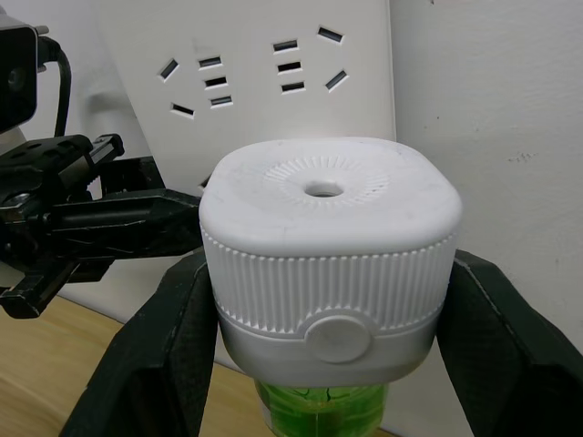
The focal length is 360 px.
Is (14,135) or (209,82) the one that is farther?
(14,135)

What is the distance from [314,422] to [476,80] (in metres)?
0.131

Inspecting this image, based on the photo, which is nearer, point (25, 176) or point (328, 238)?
point (328, 238)

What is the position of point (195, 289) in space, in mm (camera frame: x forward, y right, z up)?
(75, -21, -15)

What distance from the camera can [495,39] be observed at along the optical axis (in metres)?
0.123

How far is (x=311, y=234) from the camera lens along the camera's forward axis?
0.064 m

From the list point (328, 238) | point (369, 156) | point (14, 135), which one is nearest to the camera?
point (328, 238)

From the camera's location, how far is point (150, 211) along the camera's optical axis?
5.14 inches

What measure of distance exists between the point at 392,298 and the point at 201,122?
0.084 metres

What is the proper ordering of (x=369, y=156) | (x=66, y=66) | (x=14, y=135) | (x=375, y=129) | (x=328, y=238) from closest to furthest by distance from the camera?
1. (x=328, y=238)
2. (x=369, y=156)
3. (x=375, y=129)
4. (x=14, y=135)
5. (x=66, y=66)

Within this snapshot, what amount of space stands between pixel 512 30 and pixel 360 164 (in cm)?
8.2

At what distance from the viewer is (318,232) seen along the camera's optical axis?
0.212ft

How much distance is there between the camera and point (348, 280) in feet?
0.218

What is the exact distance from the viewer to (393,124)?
0.392 ft

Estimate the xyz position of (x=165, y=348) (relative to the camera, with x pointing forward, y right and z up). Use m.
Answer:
(0.060, -0.022, -0.022)

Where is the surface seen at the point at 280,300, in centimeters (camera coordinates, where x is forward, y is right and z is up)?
(6.9, -0.2, -1.6)

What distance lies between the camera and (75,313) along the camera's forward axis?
416 millimetres

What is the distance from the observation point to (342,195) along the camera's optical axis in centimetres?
7.7

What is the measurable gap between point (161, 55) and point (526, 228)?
0.526ft

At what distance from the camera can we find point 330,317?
0.069 meters

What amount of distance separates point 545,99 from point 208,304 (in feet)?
0.445
